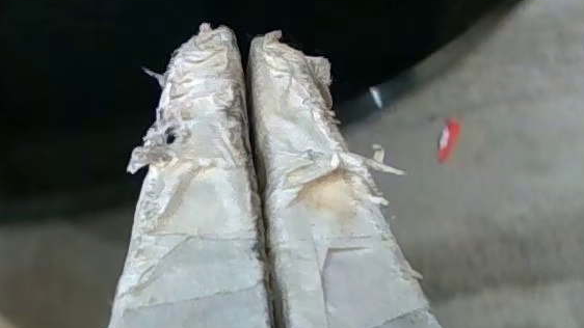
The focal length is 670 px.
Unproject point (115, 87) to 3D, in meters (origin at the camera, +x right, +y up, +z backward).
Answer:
(-0.097, 0.042, -0.357)

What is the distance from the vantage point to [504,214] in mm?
821

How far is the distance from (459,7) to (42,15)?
248mm

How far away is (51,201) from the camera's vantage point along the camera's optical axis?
1.040 ft

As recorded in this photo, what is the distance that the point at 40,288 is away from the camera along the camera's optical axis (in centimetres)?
74.0

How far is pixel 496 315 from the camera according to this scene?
75.9 centimetres

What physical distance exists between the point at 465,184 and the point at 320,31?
50.2 centimetres

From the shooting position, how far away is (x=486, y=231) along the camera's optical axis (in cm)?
80.9

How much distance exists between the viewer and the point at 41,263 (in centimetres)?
75.5

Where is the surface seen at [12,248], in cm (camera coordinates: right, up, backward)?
(-33.3, -10.3, -77.1)

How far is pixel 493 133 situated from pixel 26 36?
648 millimetres

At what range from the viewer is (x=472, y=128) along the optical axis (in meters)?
0.883

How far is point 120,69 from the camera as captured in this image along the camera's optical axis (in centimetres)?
36.5

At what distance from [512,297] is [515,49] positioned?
14.14 inches

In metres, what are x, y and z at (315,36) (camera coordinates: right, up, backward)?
(0.012, 0.073, -0.382)

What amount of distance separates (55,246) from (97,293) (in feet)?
0.263

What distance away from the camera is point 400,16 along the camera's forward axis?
0.394 metres
